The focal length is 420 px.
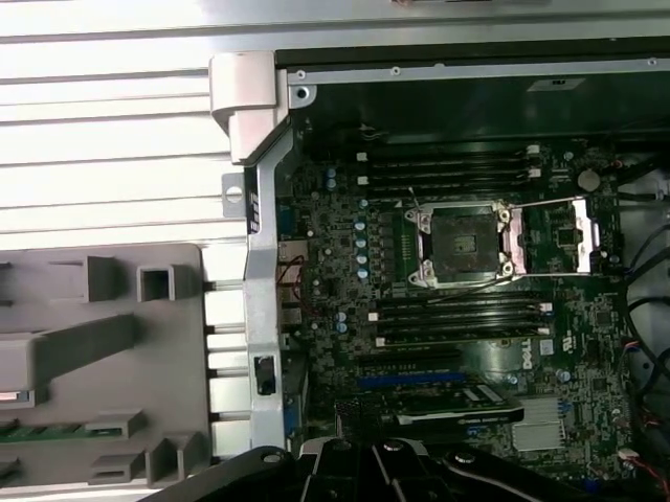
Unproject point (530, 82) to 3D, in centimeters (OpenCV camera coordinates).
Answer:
(11.2, -9.8, 23.3)

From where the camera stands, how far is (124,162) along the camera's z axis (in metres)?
0.38

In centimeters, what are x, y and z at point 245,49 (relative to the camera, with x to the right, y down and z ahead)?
(-8.2, -19.3, 38.7)

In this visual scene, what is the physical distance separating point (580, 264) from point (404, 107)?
185mm

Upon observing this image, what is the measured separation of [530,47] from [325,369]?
0.28 meters

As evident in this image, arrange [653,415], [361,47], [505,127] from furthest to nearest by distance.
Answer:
[653,415]
[505,127]
[361,47]

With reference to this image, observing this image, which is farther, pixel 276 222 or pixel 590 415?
pixel 590 415

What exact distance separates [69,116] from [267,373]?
332 mm

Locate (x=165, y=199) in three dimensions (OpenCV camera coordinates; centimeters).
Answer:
(-15.4, -5.2, 38.2)

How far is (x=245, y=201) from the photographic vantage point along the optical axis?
228 millimetres

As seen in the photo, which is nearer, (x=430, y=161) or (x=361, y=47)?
(x=361, y=47)

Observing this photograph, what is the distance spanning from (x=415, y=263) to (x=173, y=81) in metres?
0.28

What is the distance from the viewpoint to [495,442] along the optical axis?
361mm

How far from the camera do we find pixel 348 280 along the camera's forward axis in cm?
36.2

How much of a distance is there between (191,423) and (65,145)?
280mm

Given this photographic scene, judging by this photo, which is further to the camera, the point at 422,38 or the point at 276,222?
the point at 422,38

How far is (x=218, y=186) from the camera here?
38.3 cm

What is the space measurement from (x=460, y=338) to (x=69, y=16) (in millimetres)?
465

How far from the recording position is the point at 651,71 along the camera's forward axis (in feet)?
0.72

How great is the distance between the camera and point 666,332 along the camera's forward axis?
38.0cm

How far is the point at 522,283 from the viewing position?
364mm

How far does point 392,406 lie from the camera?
306mm

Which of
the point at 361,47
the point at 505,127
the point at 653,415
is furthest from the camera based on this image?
the point at 653,415
